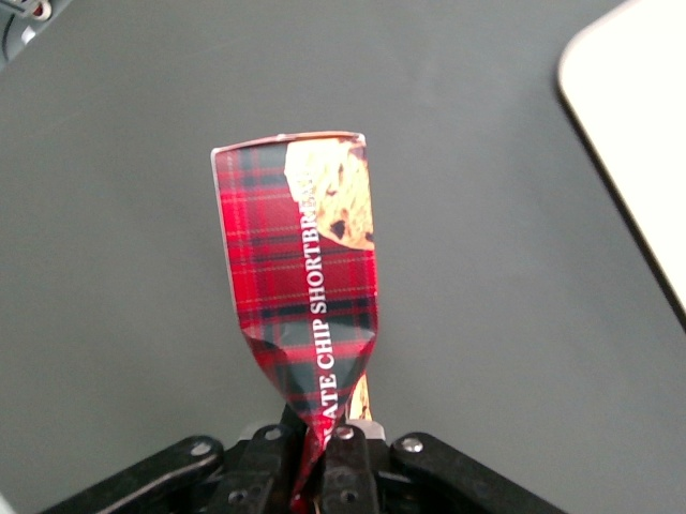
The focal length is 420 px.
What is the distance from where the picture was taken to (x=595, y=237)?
363 millimetres

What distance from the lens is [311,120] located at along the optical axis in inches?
15.04

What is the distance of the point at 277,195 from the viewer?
106 mm

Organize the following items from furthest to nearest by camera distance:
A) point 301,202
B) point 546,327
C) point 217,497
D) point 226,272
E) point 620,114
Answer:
1. point 226,272
2. point 546,327
3. point 620,114
4. point 301,202
5. point 217,497

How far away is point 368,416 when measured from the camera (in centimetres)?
18.1

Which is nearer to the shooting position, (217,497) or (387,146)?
(217,497)

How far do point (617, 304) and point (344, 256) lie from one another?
14.16 inches

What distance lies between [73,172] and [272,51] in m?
0.24

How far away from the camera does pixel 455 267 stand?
1.265 feet

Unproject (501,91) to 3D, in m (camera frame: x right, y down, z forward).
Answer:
(0.133, -0.147, 0.354)

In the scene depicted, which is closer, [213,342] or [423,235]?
[423,235]

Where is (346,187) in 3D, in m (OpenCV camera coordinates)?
(0.000, -0.019, 0.107)

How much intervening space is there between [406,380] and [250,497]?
0.34m

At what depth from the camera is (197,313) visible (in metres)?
0.43

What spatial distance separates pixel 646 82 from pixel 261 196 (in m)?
0.37

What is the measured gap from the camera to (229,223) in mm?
108

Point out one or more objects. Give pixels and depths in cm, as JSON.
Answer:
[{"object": "red cookie box", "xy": [306, 273], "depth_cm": 10.8}]

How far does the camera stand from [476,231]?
1.238 feet
